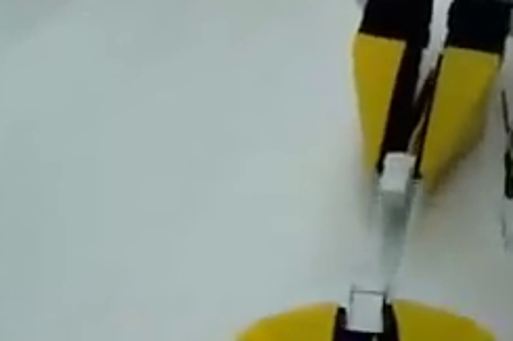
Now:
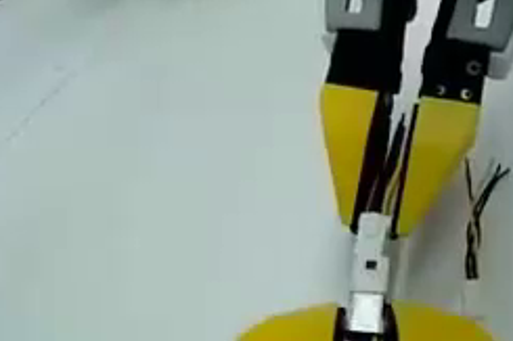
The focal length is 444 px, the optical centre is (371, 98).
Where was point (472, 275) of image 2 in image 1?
[512, 194]
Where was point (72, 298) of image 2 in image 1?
[79, 215]
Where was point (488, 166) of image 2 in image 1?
out of view
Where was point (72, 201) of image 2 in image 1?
[89, 124]
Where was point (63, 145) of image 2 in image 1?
[84, 75]
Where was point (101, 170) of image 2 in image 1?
[122, 96]
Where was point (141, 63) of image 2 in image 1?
[168, 5]
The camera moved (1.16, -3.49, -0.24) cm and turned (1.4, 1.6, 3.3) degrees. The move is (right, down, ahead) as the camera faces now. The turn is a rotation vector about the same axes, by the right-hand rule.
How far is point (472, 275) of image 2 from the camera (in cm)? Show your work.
Same point in image 1: (512, 194)
Lens distortion: too large to triangulate
Estimated depth ≈ 18.3 cm
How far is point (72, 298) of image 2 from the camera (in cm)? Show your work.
Same point in image 1: (79, 215)
Lens distortion: too large to triangulate
Estimated depth ≈ 17.6 cm
